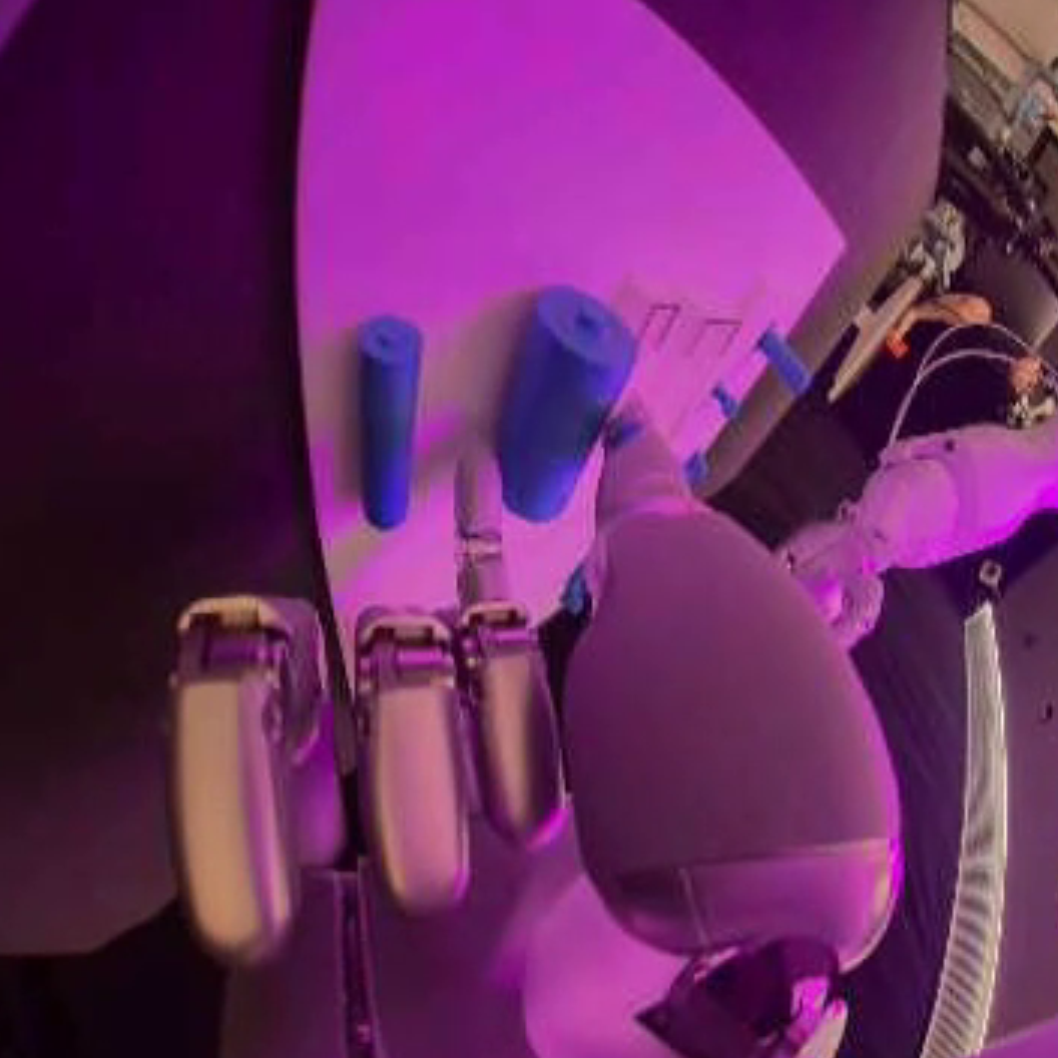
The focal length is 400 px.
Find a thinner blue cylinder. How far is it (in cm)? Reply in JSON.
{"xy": [392, 416], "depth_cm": 8.4}
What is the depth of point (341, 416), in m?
0.093
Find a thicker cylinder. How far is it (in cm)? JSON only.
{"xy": [560, 395], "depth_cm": 11.1}
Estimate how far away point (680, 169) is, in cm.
10.5
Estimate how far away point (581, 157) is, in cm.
8.4
